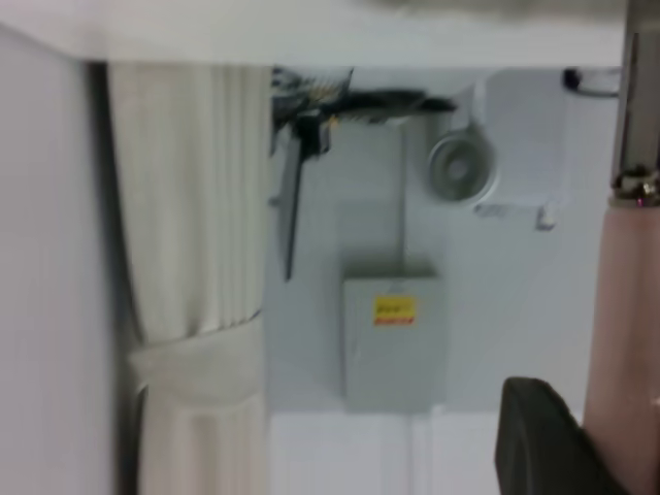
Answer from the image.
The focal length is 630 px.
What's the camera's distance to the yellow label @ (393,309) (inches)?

From the viewpoint of this photo, the yellow label @ (393,309) is 119.9 in away.

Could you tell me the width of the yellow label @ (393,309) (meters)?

The breadth of the yellow label @ (393,309) is about 0.138 m.

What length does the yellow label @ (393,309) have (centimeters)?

Along its longest axis, the yellow label @ (393,309) measures 20.5 cm.

